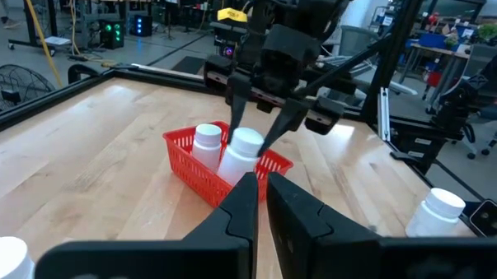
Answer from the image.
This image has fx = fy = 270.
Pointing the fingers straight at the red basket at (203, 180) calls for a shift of 5.1 centimetres left and 11.3 centimetres down.
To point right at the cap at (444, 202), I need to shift 23.3 centimetres right and 12.5 centimetres down.
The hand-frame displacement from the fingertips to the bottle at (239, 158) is 0.6 centimetres left, 7.5 centimetres down and 18.2 centimetres forward.
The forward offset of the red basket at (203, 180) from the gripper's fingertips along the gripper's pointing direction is 19.6 centimetres.
